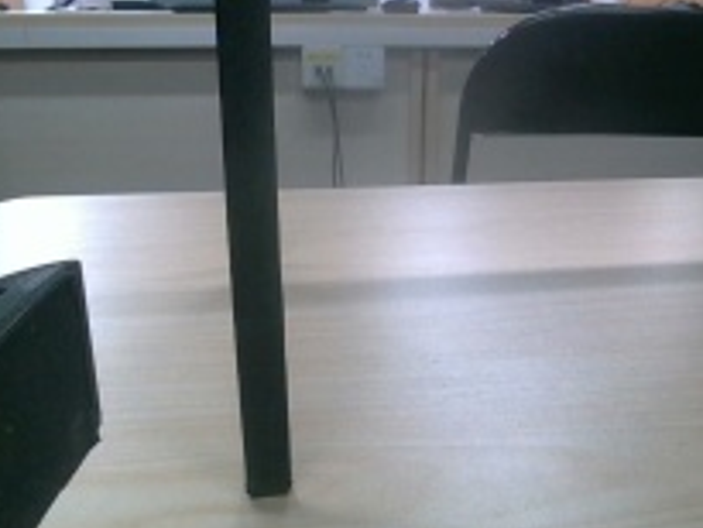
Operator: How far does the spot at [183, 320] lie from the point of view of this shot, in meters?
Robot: 0.330 m
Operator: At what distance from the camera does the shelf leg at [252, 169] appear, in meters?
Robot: 0.180 m
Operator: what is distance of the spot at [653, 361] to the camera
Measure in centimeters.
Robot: 29.0 cm
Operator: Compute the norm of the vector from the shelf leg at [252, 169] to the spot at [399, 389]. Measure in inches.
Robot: 4.8 in
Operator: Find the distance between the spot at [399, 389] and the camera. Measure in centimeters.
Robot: 27.3 cm
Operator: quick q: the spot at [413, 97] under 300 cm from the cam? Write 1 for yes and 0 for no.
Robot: 1
